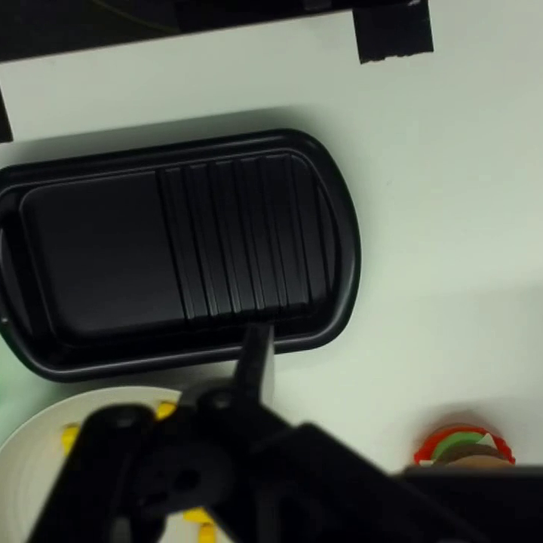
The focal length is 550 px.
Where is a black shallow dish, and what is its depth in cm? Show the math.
Position in the image: (150, 247)
Edges: (153, 148), (182, 365)
Apparent size = sqrt((182 - 153)**2 + (365 - 148)**2) = 219 px
Real size ~ 15.1 cm
Distance from the camera = focal length * real size / apparent size = 550 * 15.1 / 219 = 37.9 cm
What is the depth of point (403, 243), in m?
0.404
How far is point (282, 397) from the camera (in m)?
0.433
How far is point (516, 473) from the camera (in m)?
0.096
